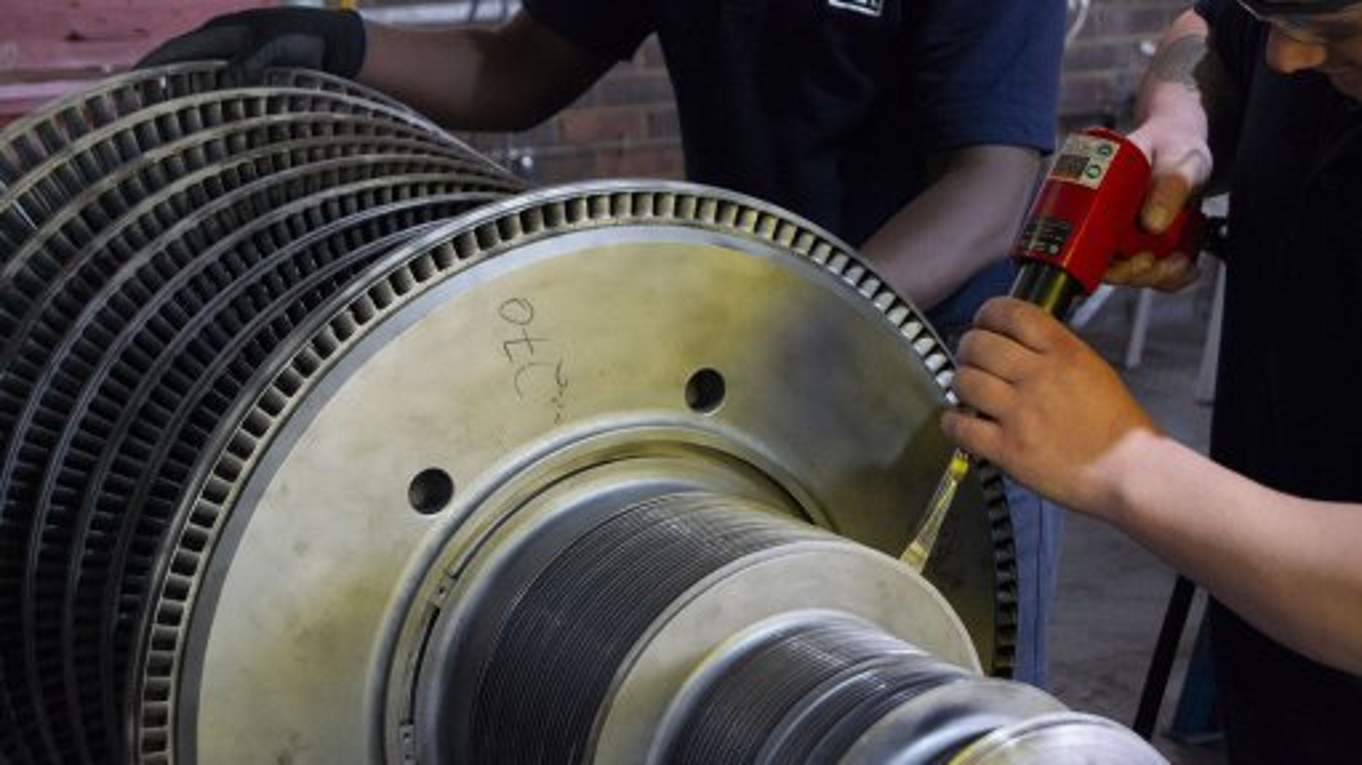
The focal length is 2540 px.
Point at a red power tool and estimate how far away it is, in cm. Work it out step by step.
Position in the image: (1072, 257)
Edges: (907, 561), (1131, 145)
Size in the image = sqrt((1131 - 907)^2 + (561 - 145)^2) = 472 px
Physical size ≈ 30.0 cm
Depth = focal length * physical size / size in the image = 2540 * 30.0 / 472 = 161.4 cm
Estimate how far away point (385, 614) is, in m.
1.332
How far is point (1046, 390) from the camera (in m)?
1.509
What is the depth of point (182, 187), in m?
1.499
